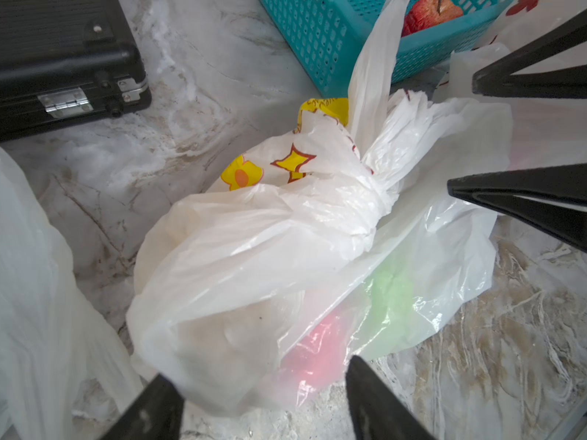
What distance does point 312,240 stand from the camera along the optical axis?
0.390 feet

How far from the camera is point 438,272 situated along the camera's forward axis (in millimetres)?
197

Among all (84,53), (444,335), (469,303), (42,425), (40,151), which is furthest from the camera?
(469,303)

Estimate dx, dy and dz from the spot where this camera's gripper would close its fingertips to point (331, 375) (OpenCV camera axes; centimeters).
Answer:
(3.6, 4.7, 7.9)

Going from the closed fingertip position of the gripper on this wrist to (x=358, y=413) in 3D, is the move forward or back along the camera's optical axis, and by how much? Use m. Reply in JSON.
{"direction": "back", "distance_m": 0.020}

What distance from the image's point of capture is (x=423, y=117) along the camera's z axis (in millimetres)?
166

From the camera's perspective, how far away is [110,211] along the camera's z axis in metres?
0.202

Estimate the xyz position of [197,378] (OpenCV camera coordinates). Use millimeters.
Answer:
(-37, 57, 89)

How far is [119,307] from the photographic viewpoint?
0.183m

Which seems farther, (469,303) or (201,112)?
(469,303)

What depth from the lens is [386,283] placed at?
0.643 feet

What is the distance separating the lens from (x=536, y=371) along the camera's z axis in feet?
0.952

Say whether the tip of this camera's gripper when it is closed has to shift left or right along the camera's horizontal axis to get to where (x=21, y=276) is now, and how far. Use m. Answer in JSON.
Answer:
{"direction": "left", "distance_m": 0.142}

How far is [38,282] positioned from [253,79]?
0.894ft

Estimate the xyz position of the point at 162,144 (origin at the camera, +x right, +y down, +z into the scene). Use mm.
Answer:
(-131, -70, 235)

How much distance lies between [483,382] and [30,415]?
368mm

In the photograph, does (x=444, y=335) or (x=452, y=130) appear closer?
(x=452, y=130)

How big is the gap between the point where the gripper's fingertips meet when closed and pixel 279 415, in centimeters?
14.2

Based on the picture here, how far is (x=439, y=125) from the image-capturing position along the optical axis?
0.562ft

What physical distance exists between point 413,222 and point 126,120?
0.270 metres

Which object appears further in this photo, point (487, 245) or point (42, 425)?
point (487, 245)

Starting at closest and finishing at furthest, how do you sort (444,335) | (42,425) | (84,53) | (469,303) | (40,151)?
1. (42,425)
2. (84,53)
3. (40,151)
4. (444,335)
5. (469,303)

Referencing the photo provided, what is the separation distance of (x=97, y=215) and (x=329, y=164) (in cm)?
20.1

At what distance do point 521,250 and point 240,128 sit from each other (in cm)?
37.1

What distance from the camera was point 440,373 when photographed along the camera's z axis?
0.254 meters

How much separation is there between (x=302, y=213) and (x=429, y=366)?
0.230 m

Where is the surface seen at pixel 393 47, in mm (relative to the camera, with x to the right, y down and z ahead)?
(67, -110, 182)
